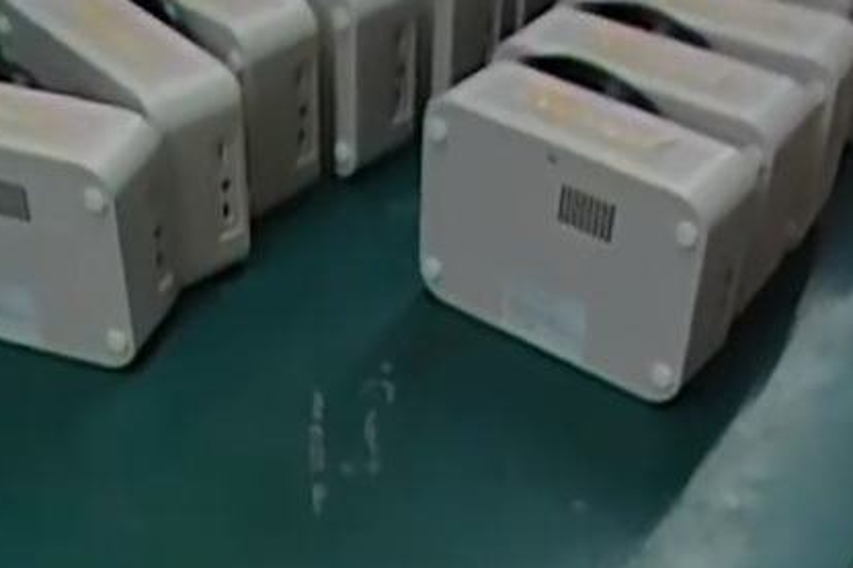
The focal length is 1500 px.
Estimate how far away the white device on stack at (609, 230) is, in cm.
60.3
